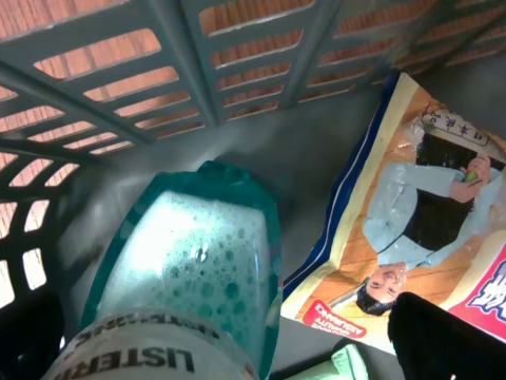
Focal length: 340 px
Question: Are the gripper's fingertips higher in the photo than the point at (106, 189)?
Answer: No.

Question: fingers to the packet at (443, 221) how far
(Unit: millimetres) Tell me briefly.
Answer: Close to 104 mm.

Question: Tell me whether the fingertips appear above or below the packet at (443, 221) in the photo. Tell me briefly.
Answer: In the photo, the fingertips are below the packet at (443, 221).

